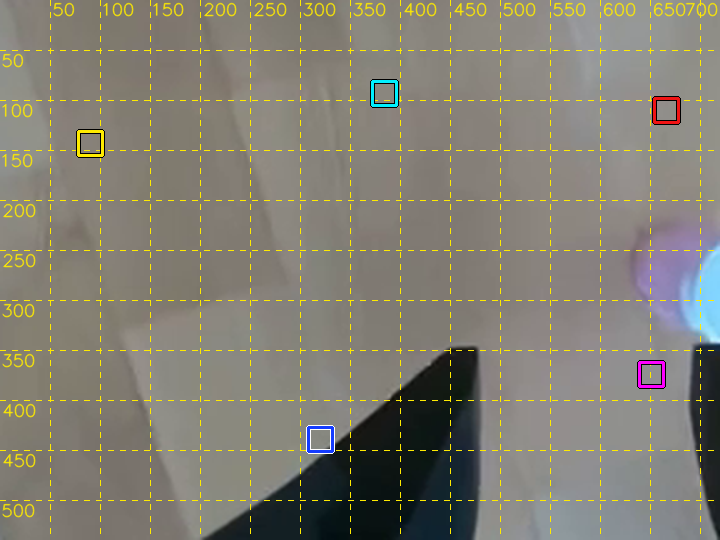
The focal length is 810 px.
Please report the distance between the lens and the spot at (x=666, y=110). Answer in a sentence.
The depth at the spot at (x=666, y=110) is 214 mm.
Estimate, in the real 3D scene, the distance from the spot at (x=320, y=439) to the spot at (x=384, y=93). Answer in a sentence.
Taking depth into account, the spot at (x=320, y=439) and the spot at (x=384, y=93) are 98 mm apart.
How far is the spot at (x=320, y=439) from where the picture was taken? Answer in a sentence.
The spot at (x=320, y=439) has a depth from the camera of 232 mm.
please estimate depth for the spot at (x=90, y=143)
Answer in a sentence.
The spot at (x=90, y=143) has a depth from the camera of 230 mm.
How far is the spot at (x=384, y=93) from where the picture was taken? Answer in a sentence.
The z-distance from the camera to the spot at (x=384, y=93) is 221 mm.
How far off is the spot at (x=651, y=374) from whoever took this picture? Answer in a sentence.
From where the picture was taken, the spot at (x=651, y=374) is about 222 mm away.
